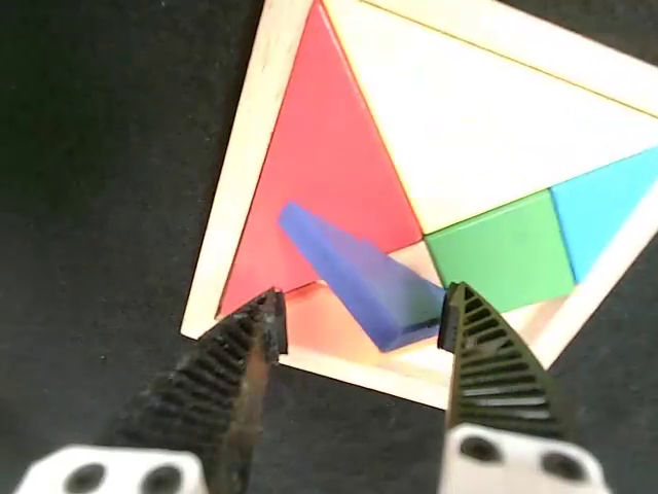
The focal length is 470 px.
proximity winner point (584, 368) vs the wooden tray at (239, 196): the wooden tray at (239, 196)
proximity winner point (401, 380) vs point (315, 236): point (315, 236)
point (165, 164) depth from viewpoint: 13.5 centimeters
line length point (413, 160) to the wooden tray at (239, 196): 5.2 centimeters
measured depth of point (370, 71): 12.2 centimeters
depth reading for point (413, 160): 13.4 centimeters
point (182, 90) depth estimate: 12.5 centimeters
